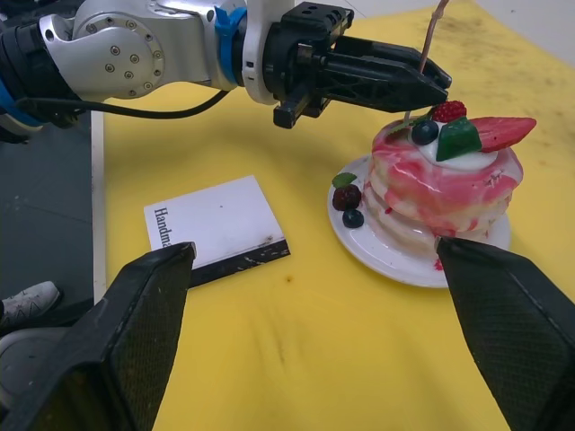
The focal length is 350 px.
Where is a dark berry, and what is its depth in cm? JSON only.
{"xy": [424, 133], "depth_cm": 19.3}
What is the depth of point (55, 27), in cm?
21.8
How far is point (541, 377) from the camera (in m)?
0.06
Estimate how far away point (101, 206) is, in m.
0.27
